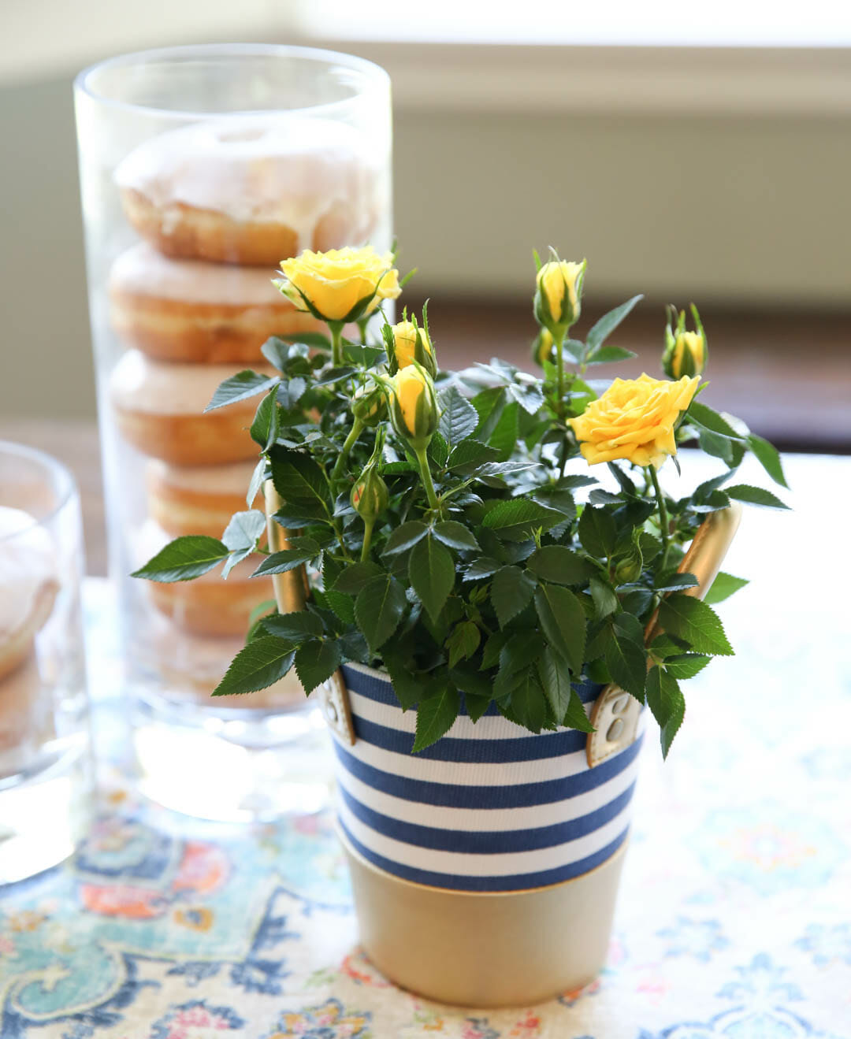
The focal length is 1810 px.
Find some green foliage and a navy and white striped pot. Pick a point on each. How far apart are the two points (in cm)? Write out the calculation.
Green foliage: at (473, 540), depth ≈ 51.2 cm
Navy and white striped pot: at (479, 847), depth ≈ 58.0 cm
Gap in the image plane ≈ 9.9 cm
Depth gap = 58.0 - 51.2 = 6.8 cm
Distance = sqrt(gap in the image plane^2 + depth gap^2) = sqrt(9.9^2 + 6.8^2) = 12.0 cm
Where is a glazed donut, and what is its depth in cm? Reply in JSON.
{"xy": [250, 188], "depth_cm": 66.1}
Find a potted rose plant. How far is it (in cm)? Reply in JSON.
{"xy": [480, 608], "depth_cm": 54.8}
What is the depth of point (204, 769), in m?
0.723
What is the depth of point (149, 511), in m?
0.718
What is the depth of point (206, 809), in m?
0.710
